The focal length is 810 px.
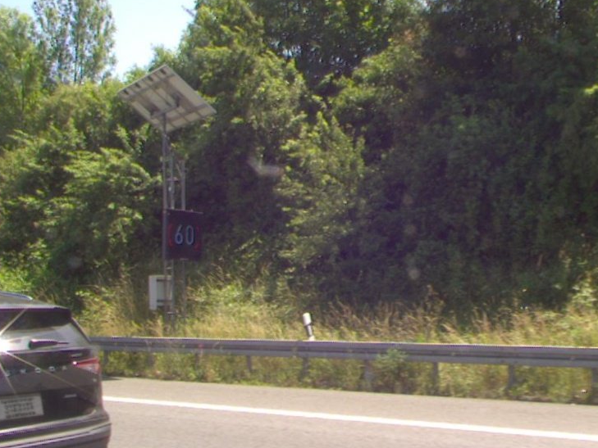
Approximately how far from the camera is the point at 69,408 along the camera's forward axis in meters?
6.03

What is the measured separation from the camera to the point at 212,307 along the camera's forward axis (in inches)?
792

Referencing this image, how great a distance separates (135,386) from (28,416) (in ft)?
30.1

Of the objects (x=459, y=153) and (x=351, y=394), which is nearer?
(x=351, y=394)

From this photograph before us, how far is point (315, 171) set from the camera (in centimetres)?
1976

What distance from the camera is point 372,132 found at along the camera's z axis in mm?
22815

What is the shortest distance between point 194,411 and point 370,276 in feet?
28.6

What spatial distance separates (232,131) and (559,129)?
9159mm

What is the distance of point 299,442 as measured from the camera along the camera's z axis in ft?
27.9

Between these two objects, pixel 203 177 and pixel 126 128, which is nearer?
pixel 203 177

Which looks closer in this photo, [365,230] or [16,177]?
[365,230]

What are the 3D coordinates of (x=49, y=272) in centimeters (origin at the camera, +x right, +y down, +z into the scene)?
(-721, 137, 2383)

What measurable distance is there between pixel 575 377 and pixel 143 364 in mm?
9183

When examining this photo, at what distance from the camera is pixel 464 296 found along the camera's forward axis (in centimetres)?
1744

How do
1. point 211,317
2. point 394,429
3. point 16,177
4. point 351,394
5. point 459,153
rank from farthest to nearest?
point 16,177, point 211,317, point 459,153, point 351,394, point 394,429

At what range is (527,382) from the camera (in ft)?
41.6

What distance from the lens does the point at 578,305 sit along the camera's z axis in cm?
1568

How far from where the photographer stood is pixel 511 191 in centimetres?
1863

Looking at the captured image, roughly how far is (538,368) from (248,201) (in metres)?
12.2

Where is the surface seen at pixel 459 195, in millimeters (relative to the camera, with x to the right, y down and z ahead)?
(3678, -618, 18276)

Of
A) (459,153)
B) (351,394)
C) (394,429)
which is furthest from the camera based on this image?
(459,153)

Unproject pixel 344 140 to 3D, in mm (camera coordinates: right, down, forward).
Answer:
(1110, -1881, 19192)

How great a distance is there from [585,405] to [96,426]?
790 cm
